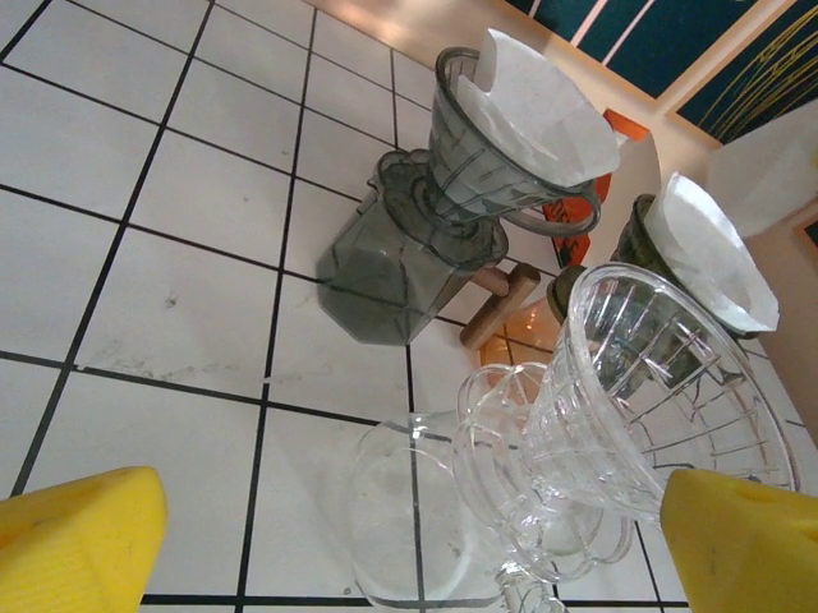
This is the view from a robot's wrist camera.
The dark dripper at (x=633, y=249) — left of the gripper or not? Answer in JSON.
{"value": false}
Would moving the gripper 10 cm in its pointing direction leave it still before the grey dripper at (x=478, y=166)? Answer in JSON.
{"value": true}
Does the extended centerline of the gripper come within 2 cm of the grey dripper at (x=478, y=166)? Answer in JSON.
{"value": false}
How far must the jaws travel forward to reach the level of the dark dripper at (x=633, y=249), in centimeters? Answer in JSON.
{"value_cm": 20.8}
